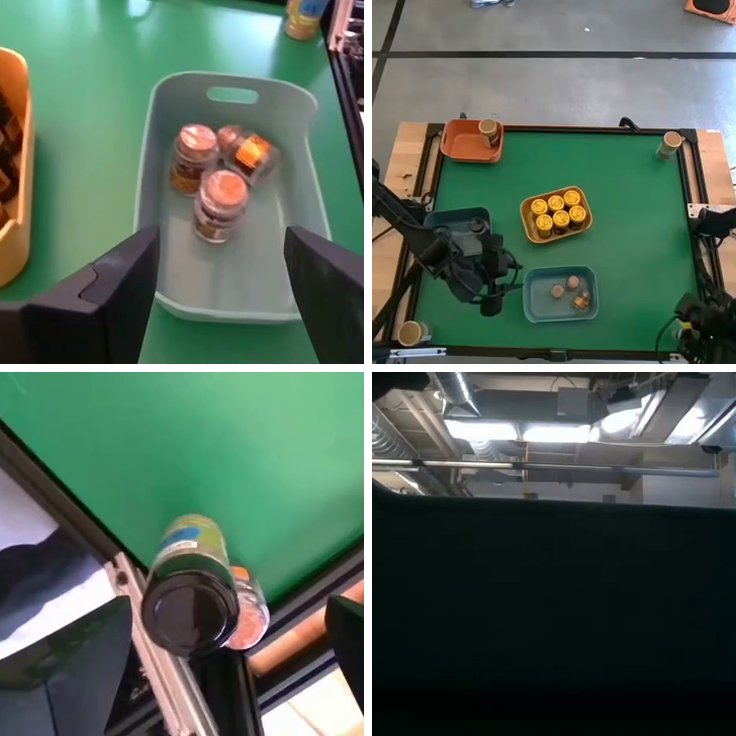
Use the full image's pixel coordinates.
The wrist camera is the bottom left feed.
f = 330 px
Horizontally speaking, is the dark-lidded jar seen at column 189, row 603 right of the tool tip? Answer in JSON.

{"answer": false}

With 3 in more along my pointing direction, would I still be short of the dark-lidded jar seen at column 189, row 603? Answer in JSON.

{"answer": false}

